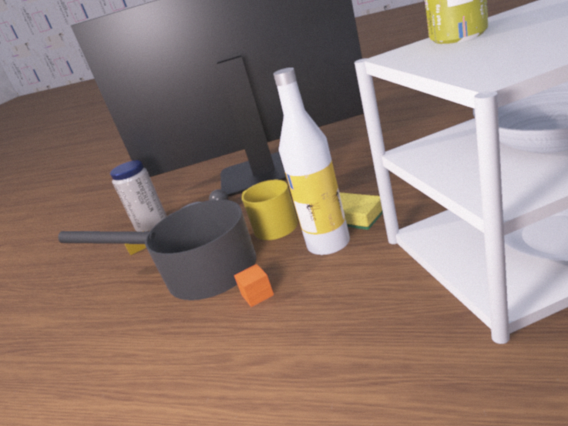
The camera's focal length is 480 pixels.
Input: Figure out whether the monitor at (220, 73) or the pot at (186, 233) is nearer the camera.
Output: The pot.
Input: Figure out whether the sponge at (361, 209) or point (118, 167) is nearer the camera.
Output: The sponge at (361, 209).
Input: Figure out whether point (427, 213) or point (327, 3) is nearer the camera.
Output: Point (427, 213).
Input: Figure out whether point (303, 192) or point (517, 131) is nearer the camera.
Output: Point (517, 131).
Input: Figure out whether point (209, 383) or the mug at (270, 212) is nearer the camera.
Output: Point (209, 383).
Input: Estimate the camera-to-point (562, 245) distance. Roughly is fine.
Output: 25in.
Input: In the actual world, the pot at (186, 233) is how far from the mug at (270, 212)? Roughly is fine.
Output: 7in.
